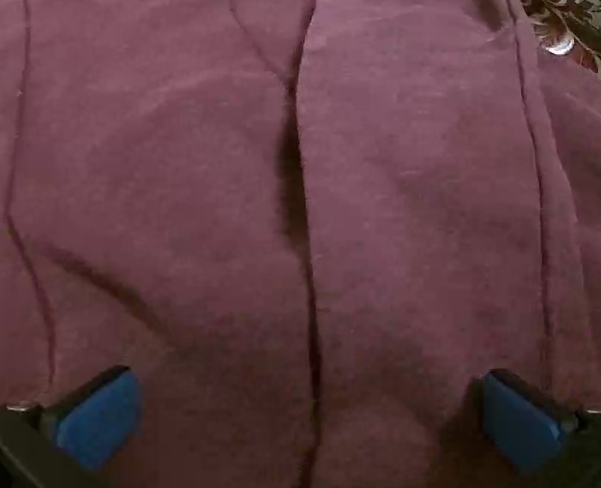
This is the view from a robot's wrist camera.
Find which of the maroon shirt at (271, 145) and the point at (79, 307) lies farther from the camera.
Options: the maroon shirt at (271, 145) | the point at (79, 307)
the maroon shirt at (271, 145)
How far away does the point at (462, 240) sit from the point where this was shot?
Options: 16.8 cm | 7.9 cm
16.8 cm
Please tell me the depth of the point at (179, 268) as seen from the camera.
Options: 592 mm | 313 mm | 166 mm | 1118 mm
166 mm
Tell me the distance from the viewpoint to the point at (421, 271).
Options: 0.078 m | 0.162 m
0.162 m
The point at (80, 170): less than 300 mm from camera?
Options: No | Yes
Yes
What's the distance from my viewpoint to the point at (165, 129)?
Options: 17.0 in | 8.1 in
8.1 in
